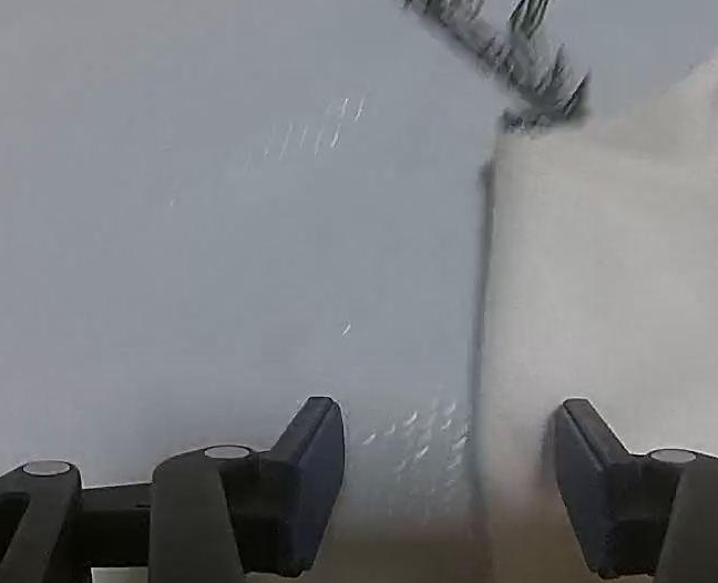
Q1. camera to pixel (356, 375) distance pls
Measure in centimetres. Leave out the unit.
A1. 19.6

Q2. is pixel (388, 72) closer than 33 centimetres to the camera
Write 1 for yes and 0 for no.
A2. 1

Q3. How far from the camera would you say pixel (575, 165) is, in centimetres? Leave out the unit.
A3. 19.9

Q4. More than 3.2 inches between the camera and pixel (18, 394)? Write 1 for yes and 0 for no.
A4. 1

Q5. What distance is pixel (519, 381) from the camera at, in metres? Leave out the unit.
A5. 0.191

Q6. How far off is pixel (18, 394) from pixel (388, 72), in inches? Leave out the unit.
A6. 5.2

